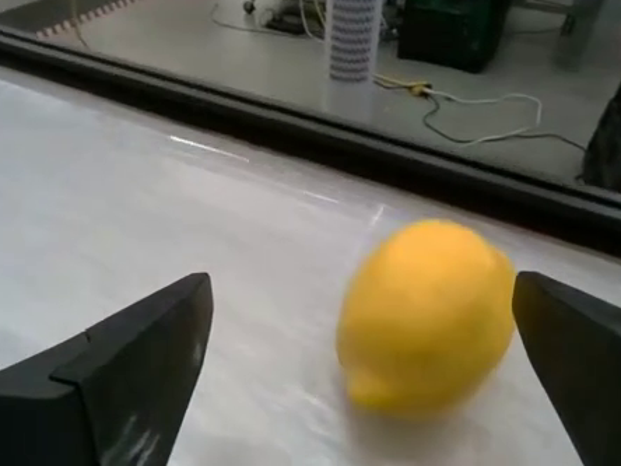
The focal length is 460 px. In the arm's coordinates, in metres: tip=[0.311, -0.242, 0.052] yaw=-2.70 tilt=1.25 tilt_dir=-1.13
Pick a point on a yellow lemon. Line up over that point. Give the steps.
Yellow lemon: pixel (430, 311)
Spot straight below the gripper: (358, 372)
Offset right in the image ≈ 0.019 m
Offset up in the image ≈ 0.008 m
Image right, in the arm's axes = (cos(yaw), sin(yaw)) = (cos(-2.70), sin(-2.70)) = (-0.904, -0.427)
Image up, in the arm's axes = (-sin(yaw), cos(yaw)) = (0.427, -0.904)
Move = offset right × image right + offset up × image up = 0.019 × (-0.904, -0.427) + 0.008 × (0.427, -0.904) = (-0.014, -0.015) m
Target = tip + move = (0.311, -0.242) + (-0.014, -0.015) = (0.297, -0.257) m
Distance to move = √((-0.014)² + (-0.015)²) = 0.021 m
Lined up already (within 0.02 m)? 0.021 ≥ 0.02, so no
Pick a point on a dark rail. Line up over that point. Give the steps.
Dark rail: pixel (287, 116)
Spot straight below the gripper: (358, 372)
Offset right in the image ≈ -0.032 m
Offset up in the image ≈ 0.160 m
Image right, in the arm's axes = (cos(yaw), sin(yaw)) = (cos(-2.70), sin(-2.70)) = (-0.904, -0.427)
Image up, in the arm's axes = (-sin(yaw), cos(yaw)) = (0.427, -0.904)
Move = offset right × image right + offset up × image up = -0.032 × (-0.904, -0.427) + 0.160 × (0.427, -0.904) = (0.097, -0.131) m
Target = tip + move = (0.311, -0.242) + (0.097, -0.131) = (0.408, -0.373) m
Distance to move = √(0.097² + (-0.131)²) = 0.163 m
Lined up already (within 0.02 m)? 0.163 ≥ 0.02, so no
